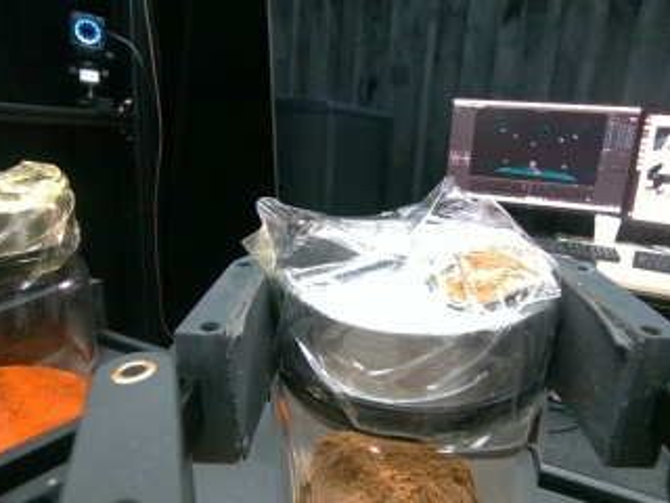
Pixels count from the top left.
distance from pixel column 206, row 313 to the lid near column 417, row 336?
The real-world distance between pixel column 206, row 313 and the lid near column 417, row 336 is approximately 3.5 cm.
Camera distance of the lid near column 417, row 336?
From where the picture was taken, the lid near column 417, row 336 is about 7.0 cm away.
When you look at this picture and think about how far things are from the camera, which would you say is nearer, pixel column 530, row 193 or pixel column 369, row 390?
In the depth comparison of pixel column 530, row 193 and pixel column 369, row 390, the closer one is pixel column 369, row 390.
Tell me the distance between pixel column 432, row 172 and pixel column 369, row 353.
Between pixel column 432, row 172 and pixel column 369, row 353, the distance is 203.6 cm.
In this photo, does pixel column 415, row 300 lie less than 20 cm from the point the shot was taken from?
Yes.
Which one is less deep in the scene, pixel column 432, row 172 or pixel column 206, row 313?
Between pixel column 206, row 313 and pixel column 432, row 172, the nearer to the camera turns out to be pixel column 206, row 313.
